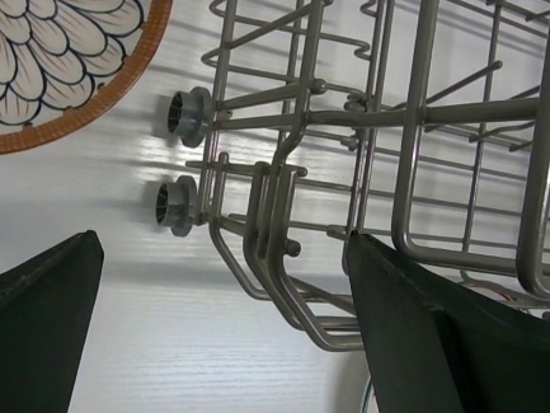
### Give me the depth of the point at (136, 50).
About 26.1cm

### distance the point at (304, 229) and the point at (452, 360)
About 27.2cm

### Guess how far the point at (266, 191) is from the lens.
About 18.1cm

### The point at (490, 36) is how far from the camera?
About 41.8cm

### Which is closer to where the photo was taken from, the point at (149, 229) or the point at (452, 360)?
The point at (452, 360)

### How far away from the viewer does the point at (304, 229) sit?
About 35.1cm

